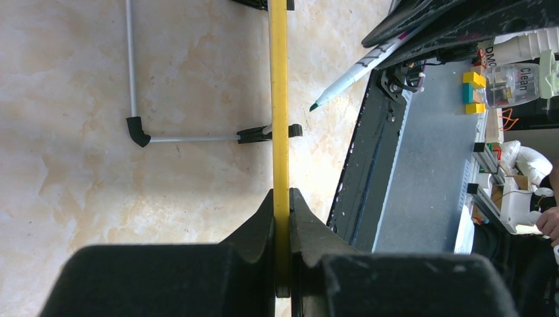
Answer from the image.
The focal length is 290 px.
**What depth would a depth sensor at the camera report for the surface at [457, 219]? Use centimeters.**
approximately 73.6 centimetres

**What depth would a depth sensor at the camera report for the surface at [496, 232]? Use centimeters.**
approximately 97.1 centimetres

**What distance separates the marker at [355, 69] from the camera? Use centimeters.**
approximately 18.8 centimetres

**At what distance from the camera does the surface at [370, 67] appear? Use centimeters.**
approximately 18.8 centimetres

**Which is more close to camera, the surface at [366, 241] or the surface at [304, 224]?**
the surface at [304, 224]

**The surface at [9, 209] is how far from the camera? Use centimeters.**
approximately 18.7 centimetres

